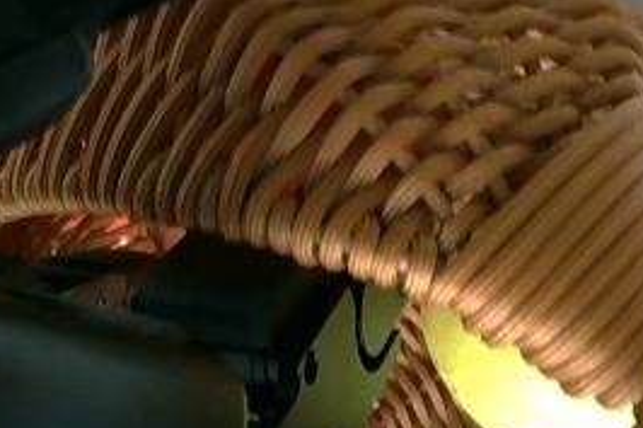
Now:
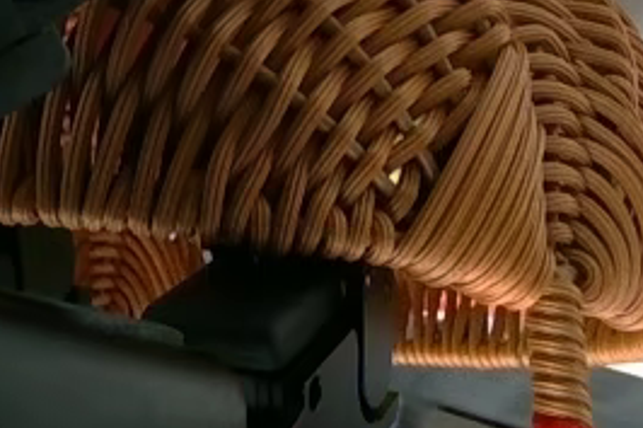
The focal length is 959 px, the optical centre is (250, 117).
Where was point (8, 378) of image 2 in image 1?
on the gripper
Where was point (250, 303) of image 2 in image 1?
on the gripper
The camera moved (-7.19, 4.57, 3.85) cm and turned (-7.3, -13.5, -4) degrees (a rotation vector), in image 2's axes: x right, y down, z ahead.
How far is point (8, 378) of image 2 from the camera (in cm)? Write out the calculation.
In image 1: it moves with the camera, so can't triangulate
Depth by eye ≈ 7.0 cm
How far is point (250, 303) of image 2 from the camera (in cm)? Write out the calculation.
In image 1: it moves with the camera, so can't triangulate
Depth by eye ≈ 11.2 cm
